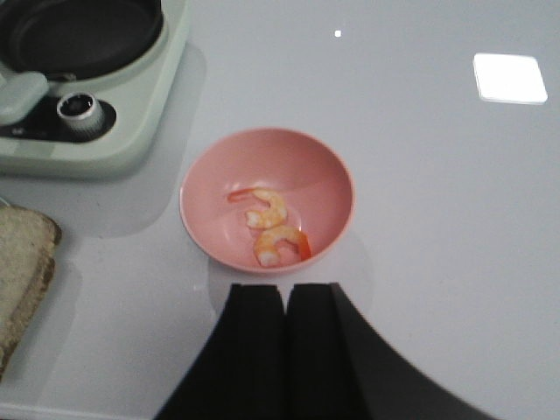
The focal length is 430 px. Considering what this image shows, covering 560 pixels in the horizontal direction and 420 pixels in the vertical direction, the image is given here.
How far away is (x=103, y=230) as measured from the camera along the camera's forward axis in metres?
0.381

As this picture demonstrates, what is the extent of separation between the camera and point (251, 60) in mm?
495

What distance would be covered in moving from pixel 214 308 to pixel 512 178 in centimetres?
29.6

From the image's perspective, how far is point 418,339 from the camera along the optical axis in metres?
0.328

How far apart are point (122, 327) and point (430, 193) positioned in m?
0.287

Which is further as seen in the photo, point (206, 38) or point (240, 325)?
point (206, 38)

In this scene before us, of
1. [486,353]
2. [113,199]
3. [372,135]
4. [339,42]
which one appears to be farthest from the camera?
[339,42]

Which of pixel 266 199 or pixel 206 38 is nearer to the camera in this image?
pixel 266 199

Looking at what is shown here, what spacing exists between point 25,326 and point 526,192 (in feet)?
1.392

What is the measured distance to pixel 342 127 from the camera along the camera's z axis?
44.1 cm

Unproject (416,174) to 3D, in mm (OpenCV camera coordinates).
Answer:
(131, -24, 408)

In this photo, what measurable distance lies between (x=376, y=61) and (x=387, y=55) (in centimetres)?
1.7

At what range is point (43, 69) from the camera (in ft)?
1.264

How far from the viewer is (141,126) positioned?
0.366m

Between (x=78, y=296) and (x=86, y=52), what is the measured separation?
0.230m

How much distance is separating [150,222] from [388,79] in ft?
0.971

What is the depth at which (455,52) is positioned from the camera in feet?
1.636

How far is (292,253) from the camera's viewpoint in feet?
1.154

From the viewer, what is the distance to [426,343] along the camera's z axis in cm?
32.7

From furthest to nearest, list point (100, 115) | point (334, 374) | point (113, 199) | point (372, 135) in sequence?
point (372, 135) > point (113, 199) > point (100, 115) > point (334, 374)

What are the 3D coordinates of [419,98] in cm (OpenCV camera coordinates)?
(15.1, -10.8, 46.1)

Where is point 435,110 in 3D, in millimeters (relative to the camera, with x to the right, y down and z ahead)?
(164, -93, 451)

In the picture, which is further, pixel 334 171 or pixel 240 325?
pixel 334 171
